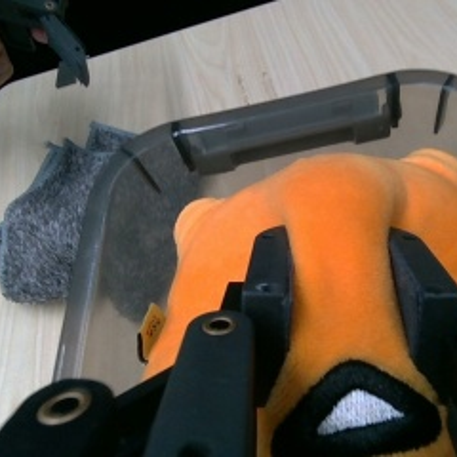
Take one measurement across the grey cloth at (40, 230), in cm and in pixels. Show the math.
Actual size ≈ 13.1 cm
Endpoints: (12, 300), (75, 145)
Size in pixels = √((75 - 12)² + (300 - 145)²) = 167 px
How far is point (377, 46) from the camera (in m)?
0.388
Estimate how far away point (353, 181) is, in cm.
10.9
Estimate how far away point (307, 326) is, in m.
0.082
